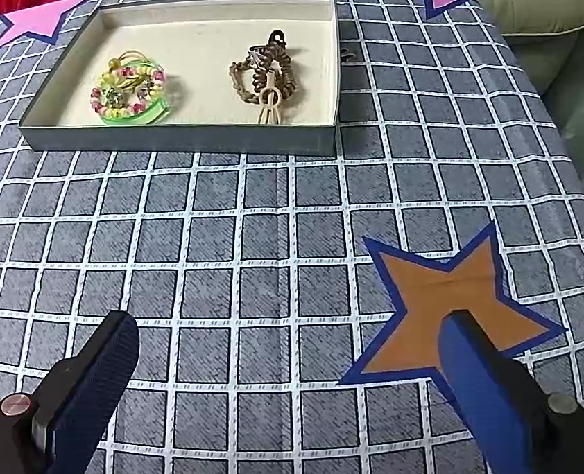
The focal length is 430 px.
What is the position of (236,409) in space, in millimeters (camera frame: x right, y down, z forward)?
(-34, 106, 245)

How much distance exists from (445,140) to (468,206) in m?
0.069

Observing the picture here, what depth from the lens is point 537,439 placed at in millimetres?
67

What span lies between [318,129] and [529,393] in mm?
263

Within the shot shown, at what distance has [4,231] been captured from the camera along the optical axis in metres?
0.310

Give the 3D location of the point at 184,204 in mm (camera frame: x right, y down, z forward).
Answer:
(-83, -24, 320)

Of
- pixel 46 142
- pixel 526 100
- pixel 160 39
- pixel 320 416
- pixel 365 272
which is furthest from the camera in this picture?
pixel 160 39

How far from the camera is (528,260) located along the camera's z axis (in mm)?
289

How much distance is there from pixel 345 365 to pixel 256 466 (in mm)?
83

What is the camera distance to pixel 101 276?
11.40 inches

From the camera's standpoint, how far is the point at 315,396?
247 mm

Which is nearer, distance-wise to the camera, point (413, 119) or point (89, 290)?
point (89, 290)

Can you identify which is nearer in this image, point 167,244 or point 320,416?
point 320,416

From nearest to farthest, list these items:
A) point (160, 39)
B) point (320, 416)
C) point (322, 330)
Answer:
point (320, 416) → point (322, 330) → point (160, 39)

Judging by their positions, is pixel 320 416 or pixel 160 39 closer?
pixel 320 416

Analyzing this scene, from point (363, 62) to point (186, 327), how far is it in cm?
30.4

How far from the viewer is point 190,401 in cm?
24.7

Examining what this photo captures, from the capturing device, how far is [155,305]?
0.278 meters

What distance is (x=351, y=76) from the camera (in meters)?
0.389

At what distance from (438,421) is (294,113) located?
27.0 cm

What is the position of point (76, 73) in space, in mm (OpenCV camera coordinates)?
(-238, -176, 402)

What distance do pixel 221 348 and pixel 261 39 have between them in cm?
32.1

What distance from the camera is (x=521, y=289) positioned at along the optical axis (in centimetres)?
27.8
